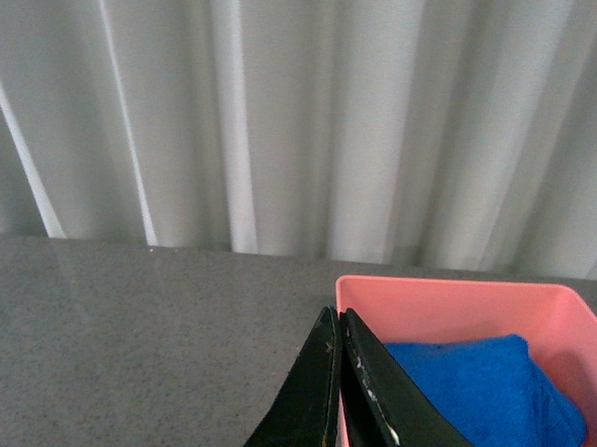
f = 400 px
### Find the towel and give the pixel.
(477, 384)

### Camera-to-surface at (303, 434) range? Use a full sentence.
In camera coordinates, the surface at (303, 434) has a depth of 6.1cm.

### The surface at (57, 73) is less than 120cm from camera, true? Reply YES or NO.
YES.

